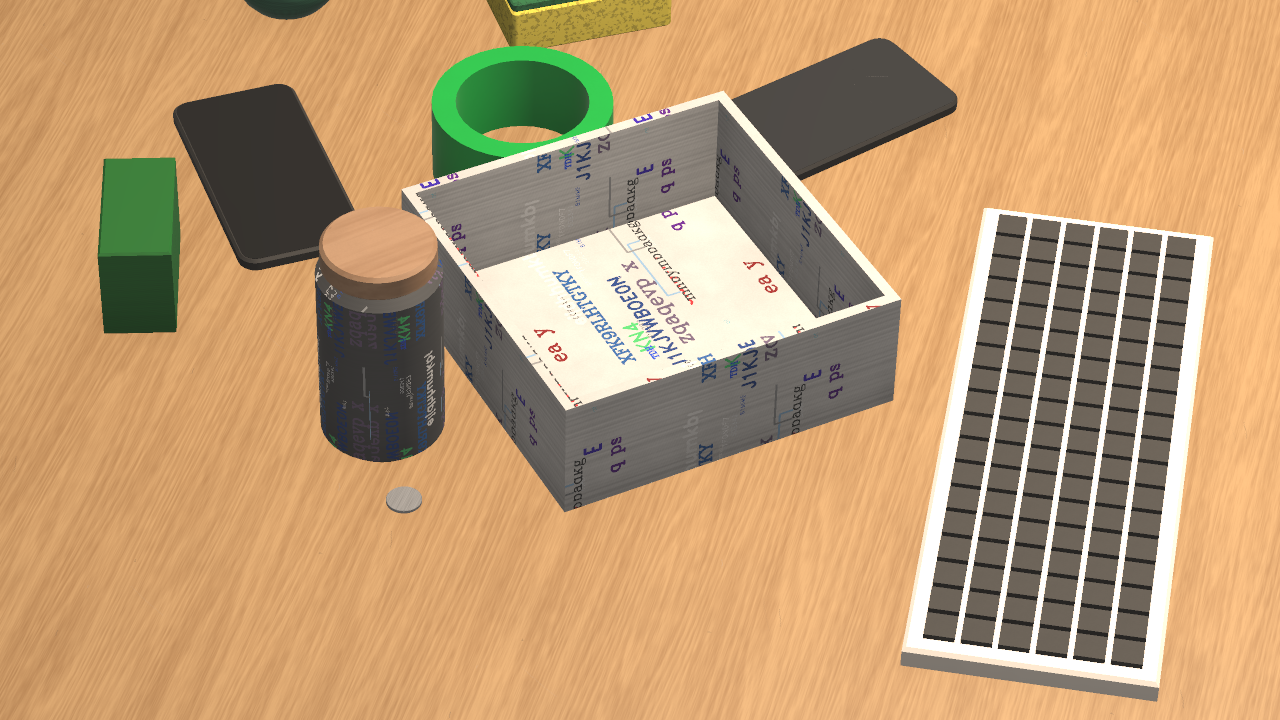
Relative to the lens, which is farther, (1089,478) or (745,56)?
(745,56)

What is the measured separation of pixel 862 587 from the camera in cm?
219.8

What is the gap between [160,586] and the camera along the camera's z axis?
2188mm

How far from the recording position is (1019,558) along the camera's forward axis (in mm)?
2192

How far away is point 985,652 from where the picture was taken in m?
2.145

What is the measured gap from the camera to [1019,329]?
2.326 m

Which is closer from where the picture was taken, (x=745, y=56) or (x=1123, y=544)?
(x=1123, y=544)

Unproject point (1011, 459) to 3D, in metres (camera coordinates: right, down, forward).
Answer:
(0.196, 0.052, 2.248)

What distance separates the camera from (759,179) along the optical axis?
7.757 ft

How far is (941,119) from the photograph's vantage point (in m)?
2.491

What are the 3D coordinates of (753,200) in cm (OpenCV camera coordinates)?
(6.3, -8.9, 238.1)

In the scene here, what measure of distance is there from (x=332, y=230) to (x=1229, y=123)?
58.7cm

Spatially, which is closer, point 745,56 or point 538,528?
point 538,528

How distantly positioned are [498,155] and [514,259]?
0.193 ft

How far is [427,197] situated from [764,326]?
0.651 ft

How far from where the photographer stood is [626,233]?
240.2 cm

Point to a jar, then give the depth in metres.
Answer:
[380, 334], 2.193 metres

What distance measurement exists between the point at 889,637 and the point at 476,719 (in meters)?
0.217
